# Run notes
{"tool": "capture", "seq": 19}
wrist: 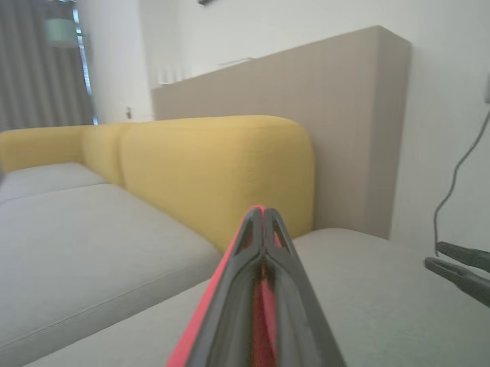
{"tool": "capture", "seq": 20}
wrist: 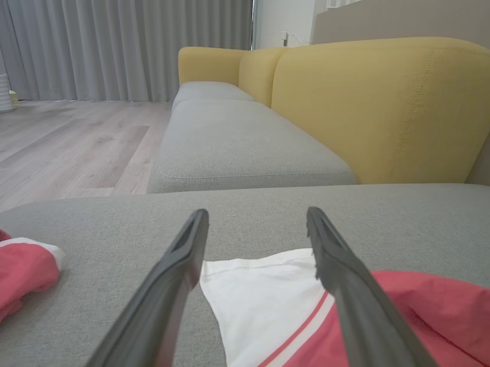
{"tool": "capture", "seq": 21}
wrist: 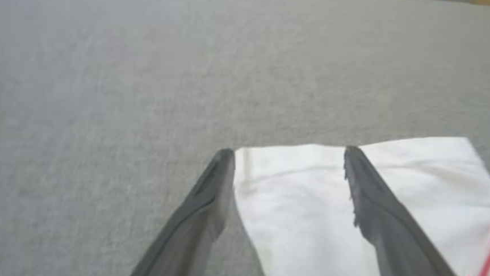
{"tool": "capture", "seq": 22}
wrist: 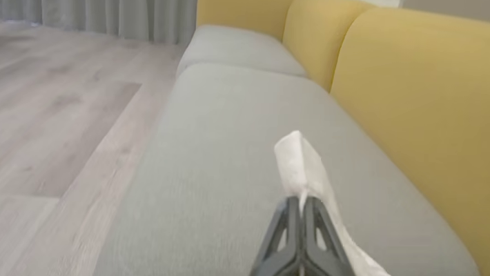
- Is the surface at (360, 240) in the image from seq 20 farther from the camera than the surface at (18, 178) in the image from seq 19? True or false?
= False.
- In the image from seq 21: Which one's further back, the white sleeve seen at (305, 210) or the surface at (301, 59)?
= surface at (301, 59)
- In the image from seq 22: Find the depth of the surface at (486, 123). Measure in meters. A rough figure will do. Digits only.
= 0.5
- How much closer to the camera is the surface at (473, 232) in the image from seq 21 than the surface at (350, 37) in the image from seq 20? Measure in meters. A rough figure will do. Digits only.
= 1.2
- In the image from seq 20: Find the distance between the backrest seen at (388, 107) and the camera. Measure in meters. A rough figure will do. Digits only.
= 0.6
